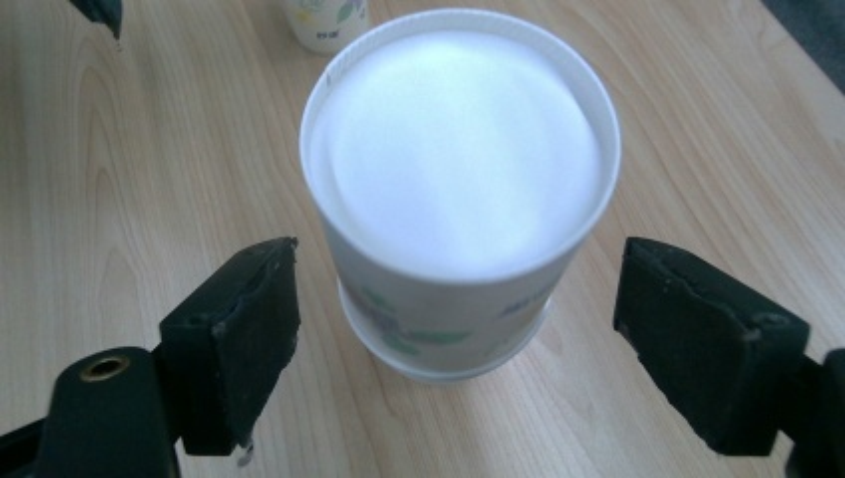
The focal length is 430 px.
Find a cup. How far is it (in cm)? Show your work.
Pixel: (329, 22)
Edge pixels: (291, 26), (367, 26)
Apparent size = 367 - 291 = 76 px
Physical size ≈ 5.0 cm
Distance from the camera = focal length × physical size / apparent size = 430 × 5.0 / 76 = 28.3 cm
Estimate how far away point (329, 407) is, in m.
0.23
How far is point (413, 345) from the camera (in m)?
0.12
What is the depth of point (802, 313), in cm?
23.6
